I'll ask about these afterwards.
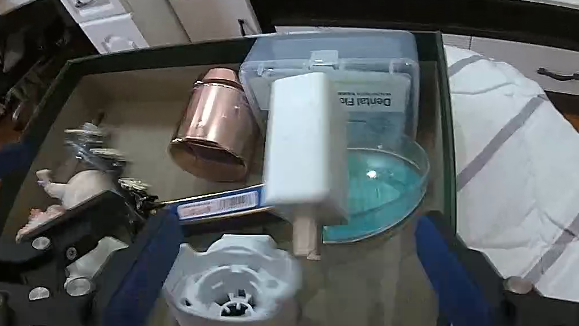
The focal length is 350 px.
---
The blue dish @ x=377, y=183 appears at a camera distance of 0.176 m.
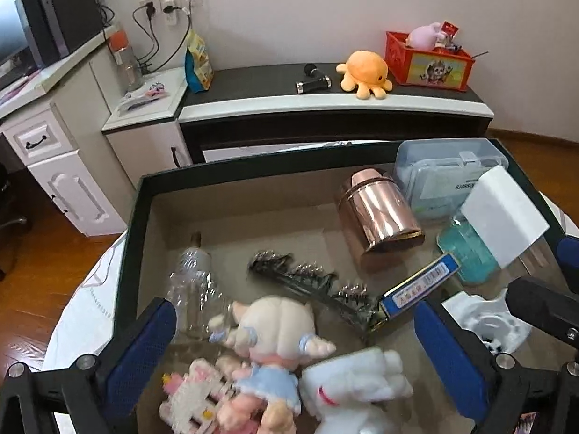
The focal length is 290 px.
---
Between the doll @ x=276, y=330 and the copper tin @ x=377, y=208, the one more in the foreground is the doll.
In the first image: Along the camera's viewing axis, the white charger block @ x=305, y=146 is 0.122 m out.
